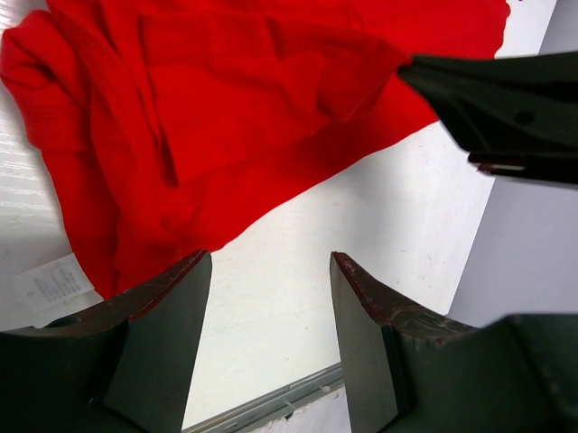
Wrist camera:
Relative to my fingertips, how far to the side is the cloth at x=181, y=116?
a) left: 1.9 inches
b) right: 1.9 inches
a)
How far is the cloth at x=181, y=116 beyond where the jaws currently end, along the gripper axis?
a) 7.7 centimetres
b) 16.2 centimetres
a)
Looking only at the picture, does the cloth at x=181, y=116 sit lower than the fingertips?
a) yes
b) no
b)
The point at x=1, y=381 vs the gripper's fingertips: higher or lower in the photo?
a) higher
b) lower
b)
